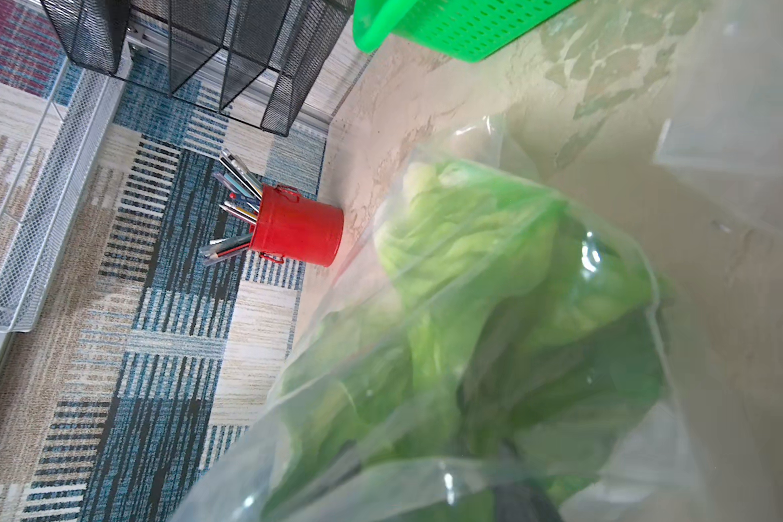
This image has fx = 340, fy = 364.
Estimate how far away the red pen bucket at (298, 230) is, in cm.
46.8
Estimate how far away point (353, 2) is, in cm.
39.4
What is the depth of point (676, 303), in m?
0.14
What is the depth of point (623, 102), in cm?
17.4
